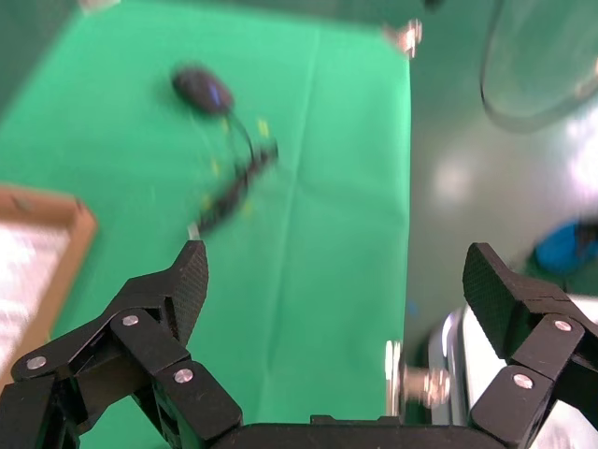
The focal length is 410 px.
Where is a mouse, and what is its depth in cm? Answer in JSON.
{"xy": [198, 86], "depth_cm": 61.0}
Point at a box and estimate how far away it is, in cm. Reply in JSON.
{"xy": [3, 234], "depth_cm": 48.1}
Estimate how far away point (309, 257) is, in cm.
51.3
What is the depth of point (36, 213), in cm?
48.5
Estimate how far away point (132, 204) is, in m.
0.524
